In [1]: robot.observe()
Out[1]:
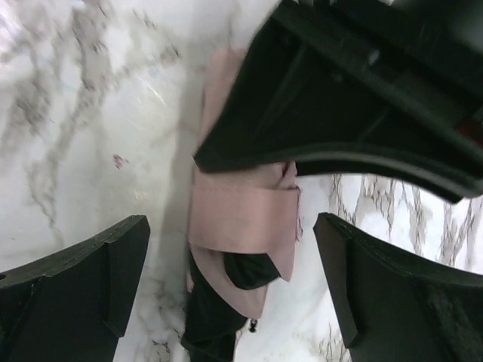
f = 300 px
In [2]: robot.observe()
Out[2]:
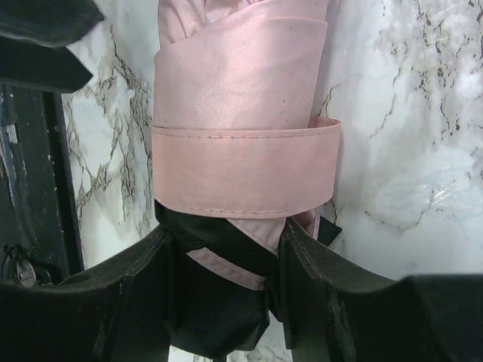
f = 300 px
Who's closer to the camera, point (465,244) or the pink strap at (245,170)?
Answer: the pink strap at (245,170)
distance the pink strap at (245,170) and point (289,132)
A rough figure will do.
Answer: about 2 centimeters
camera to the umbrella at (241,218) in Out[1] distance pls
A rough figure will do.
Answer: about 15 centimeters
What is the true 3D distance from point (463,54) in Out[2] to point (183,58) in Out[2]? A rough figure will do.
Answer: about 10 centimeters
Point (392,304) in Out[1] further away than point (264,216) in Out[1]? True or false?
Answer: false
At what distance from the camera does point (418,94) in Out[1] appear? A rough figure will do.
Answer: about 9 centimeters
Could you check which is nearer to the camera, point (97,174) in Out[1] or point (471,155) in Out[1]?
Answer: point (471,155) in Out[1]
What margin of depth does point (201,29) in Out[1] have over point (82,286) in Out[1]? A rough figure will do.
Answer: about 9 centimeters
